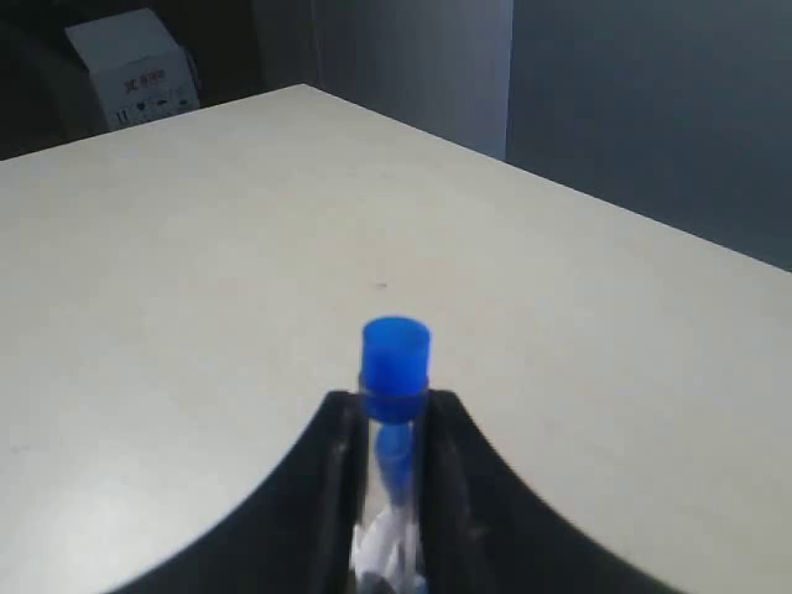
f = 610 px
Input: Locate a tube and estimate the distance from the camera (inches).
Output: (394, 359), 3.9 in
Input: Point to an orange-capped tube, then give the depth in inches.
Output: I can't tell, because I don't see any orange-capped tube.
